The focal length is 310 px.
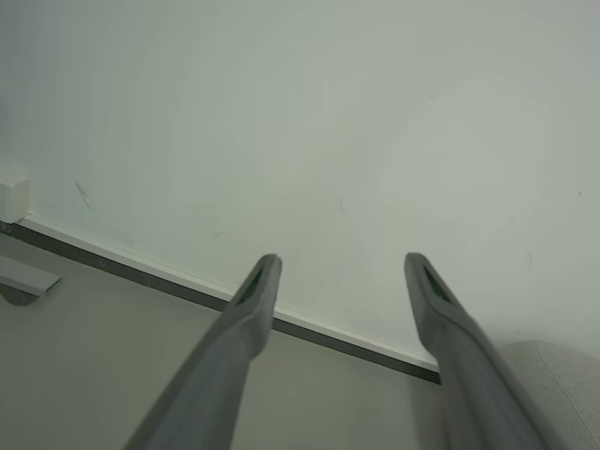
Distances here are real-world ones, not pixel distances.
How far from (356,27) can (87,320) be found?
0.698 metres

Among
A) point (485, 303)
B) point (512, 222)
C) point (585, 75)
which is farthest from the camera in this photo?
point (485, 303)

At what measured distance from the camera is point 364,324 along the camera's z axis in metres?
0.726

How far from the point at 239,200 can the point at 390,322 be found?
453mm

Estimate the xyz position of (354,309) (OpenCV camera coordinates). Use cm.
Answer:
(12.8, 20.2, 70.6)

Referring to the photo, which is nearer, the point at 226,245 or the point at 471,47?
the point at 471,47

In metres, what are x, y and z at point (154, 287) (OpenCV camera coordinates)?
(-0.325, 0.141, 0.712)

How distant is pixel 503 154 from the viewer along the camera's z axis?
0.507 metres

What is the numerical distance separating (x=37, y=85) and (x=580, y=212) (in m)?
1.018

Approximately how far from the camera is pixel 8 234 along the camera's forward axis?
26.73 inches

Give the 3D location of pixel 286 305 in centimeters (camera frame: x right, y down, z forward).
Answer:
(-3.1, 19.2, 71.9)

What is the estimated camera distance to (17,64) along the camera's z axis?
1.750ft

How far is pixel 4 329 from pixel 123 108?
42.5 cm

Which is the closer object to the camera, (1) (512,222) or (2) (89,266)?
(1) (512,222)

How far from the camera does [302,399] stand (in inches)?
24.46

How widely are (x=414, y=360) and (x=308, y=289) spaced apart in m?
0.351

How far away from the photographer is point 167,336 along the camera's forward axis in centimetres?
63.6

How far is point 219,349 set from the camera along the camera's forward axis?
0.238 feet

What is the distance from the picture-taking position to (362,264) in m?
0.644

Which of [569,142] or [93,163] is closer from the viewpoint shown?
[569,142]

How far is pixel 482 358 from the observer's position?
0.196ft

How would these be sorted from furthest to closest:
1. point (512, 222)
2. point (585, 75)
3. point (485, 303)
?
point (485, 303) > point (512, 222) > point (585, 75)

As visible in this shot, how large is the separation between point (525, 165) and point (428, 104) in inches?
8.68
